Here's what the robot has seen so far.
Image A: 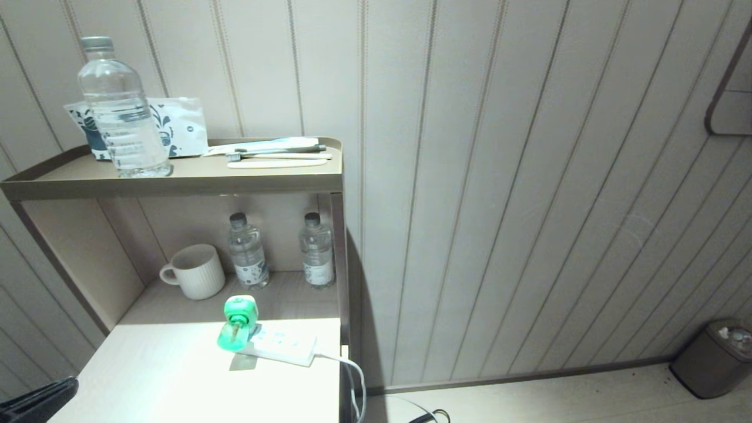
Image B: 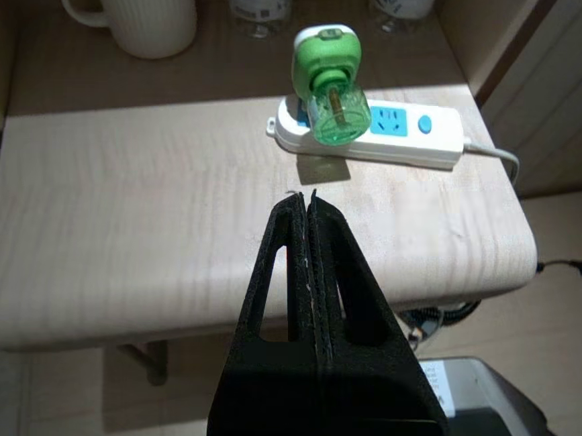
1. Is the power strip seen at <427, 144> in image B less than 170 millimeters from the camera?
No.
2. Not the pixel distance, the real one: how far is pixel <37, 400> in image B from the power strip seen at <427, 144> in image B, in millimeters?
Approx. 1080 millimeters.
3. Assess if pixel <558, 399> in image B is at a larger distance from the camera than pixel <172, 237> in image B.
Yes.
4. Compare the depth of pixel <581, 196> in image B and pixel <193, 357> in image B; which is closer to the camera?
Pixel <193, 357> in image B.
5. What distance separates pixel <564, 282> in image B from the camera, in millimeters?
Approx. 1284 millimeters.
